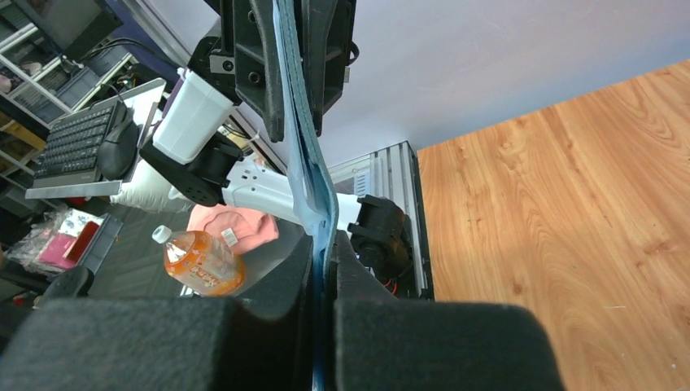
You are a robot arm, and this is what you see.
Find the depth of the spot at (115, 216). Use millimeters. 3369 mm
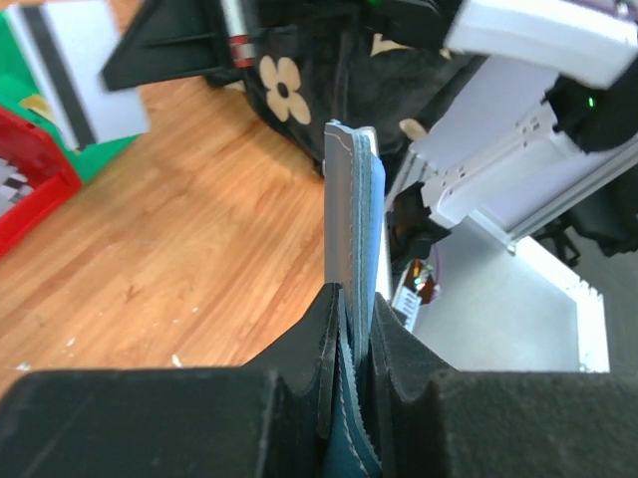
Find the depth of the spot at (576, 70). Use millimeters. 379 mm
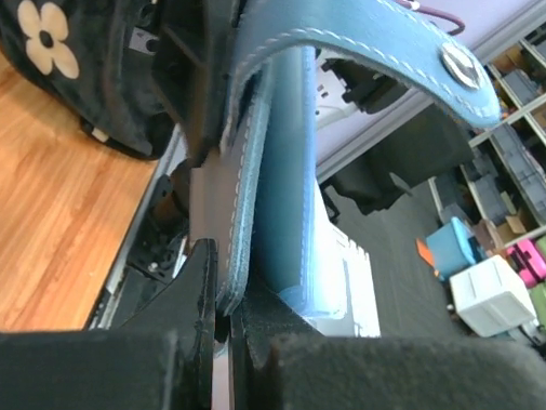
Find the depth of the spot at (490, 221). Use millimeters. 4612 mm
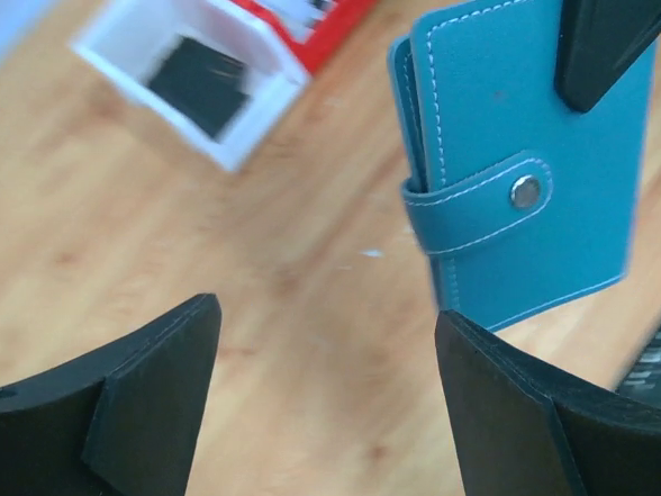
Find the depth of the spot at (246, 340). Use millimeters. 439 mm
